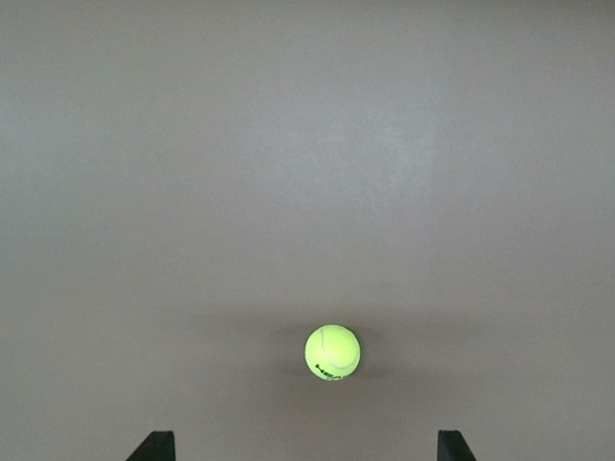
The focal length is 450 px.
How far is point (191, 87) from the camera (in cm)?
54.1
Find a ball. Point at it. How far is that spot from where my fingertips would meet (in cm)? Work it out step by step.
Where the fingertips would meet: at (307, 440), depth ≈ 16.4 cm
Ball: at (333, 352), depth ≈ 50.2 cm
Ahead = object depth - fingertip depth = 50.2 - 16.4 = 33.8 cm
Right of the fingertips ≈ 0.8 cm
Down from the fingertips ≈ 2.8 cm
Distance = √(ahead² + right² + down²) = √(33.8² + 0.8² + 2.8²) = 33.9 cm
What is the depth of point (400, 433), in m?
0.583
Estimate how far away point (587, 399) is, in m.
0.563
